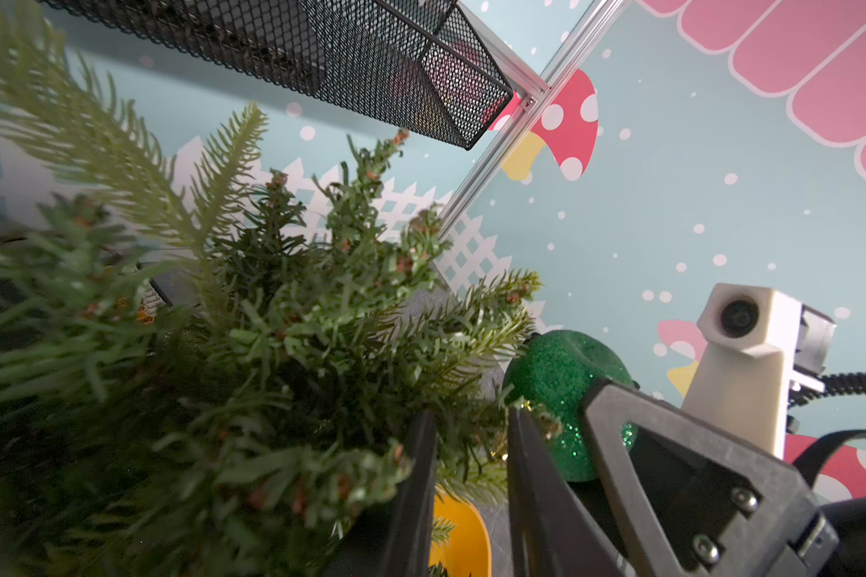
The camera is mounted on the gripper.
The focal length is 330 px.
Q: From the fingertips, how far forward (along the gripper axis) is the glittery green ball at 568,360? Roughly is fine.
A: About 4 centimetres.
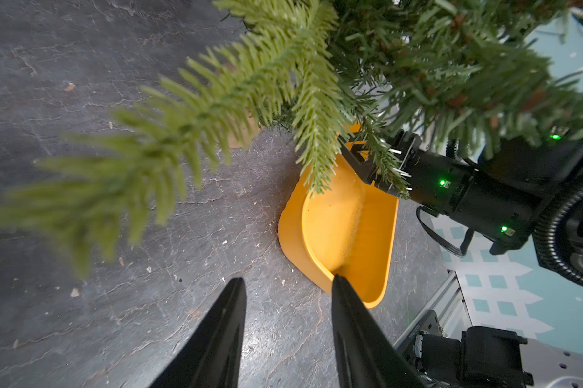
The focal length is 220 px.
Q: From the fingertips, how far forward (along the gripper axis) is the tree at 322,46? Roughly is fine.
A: About 6 centimetres.
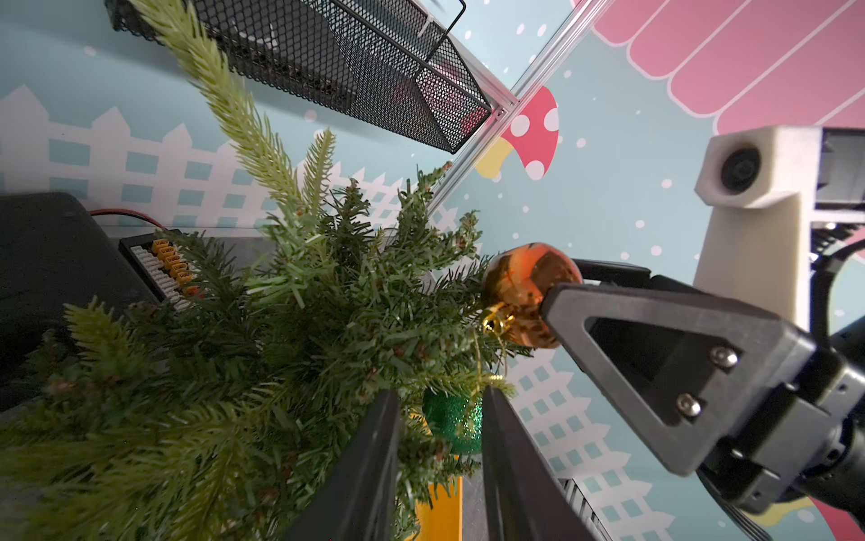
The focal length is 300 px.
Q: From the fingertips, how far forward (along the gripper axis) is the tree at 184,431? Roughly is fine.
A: About 2 centimetres.
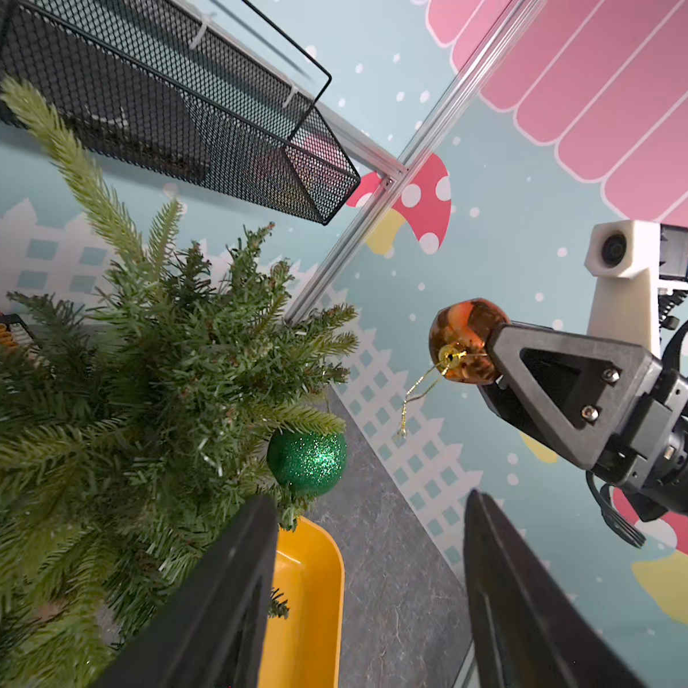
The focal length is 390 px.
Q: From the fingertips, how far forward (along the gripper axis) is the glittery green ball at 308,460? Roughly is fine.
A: About 13 centimetres.
